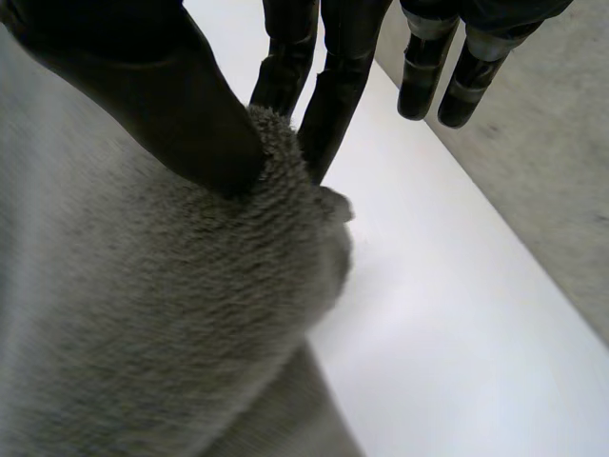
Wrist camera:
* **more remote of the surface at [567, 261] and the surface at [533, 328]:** The surface at [567, 261].
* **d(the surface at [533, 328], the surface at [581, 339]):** 5.0 inches.
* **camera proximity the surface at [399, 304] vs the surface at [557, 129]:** The surface at [399, 304].
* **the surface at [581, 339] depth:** 20.8 inches.
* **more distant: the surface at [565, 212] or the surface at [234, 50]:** The surface at [565, 212].
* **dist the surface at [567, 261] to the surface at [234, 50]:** 22.6 inches.
